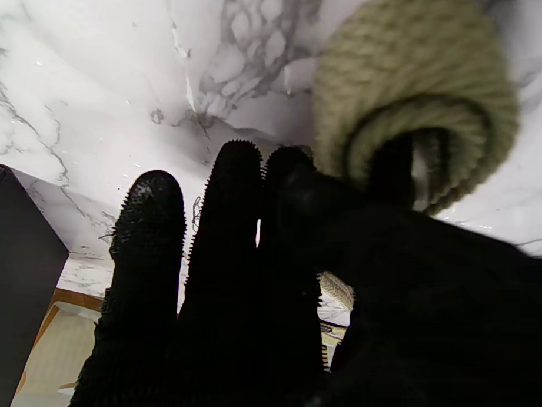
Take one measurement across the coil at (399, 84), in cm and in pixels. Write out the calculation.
Real size ≈ 6.2 cm
Edges: (320, 53), (518, 131)
Size in pixels = √((518 - 320)² + (131 - 53)²) = 213 px
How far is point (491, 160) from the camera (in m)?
0.10
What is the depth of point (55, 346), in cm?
50.7
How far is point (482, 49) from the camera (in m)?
0.08
